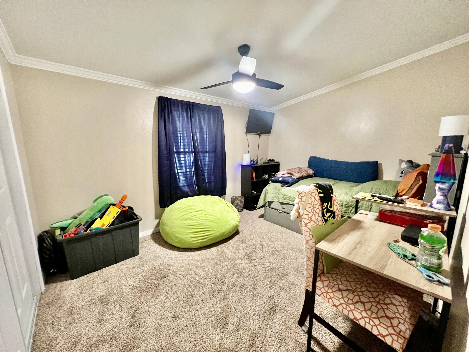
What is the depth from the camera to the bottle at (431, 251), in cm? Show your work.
Edge pixels: (436, 224), (427, 269)
Real size parallel to the image plane: about 20.3 cm
Apparent size = sqrt((436 - 427)^2 + (269 - 224)^2) = 46 px
Focal length: about 180 px
Depth = focal length * real size / apparent size = 180 * 20.3 / 46 = 79.4 cm
